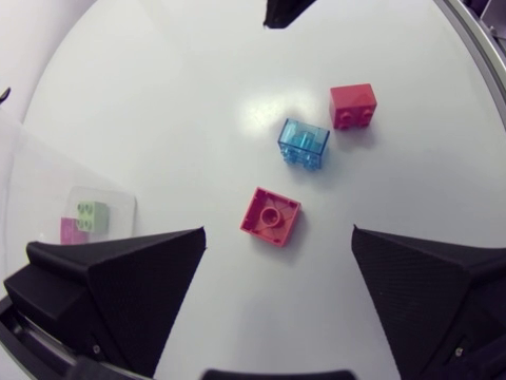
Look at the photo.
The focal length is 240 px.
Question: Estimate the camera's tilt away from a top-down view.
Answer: 18 degrees.

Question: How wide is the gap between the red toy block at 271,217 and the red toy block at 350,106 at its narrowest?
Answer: 6cm.

